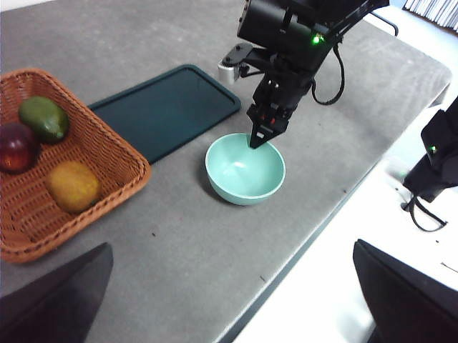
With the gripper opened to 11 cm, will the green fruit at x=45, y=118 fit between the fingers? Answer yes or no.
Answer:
yes
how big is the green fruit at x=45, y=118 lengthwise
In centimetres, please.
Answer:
Somewhere around 7.5 cm.
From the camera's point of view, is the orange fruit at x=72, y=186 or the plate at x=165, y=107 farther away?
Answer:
Looks like the plate.
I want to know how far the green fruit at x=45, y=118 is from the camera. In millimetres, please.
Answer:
Its depth is about 459 mm.
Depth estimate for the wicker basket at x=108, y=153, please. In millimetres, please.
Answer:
Depth: 463 mm.
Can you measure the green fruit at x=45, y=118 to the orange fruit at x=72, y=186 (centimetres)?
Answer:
Around 12.6 cm.
